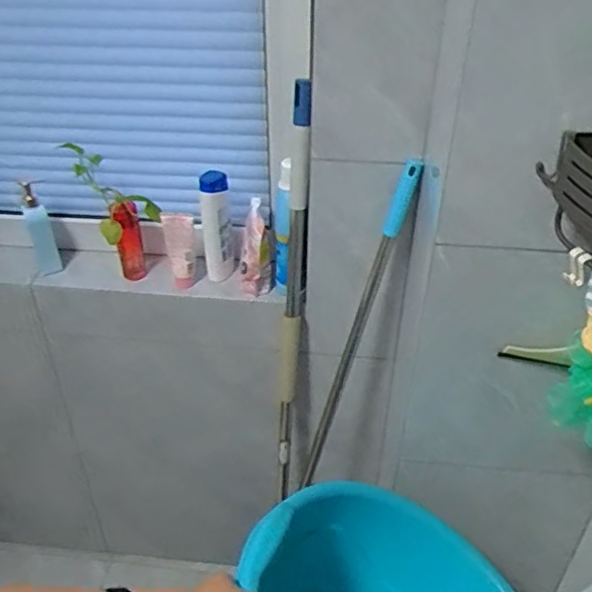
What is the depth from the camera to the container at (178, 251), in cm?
111.4
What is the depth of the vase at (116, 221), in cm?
111.1
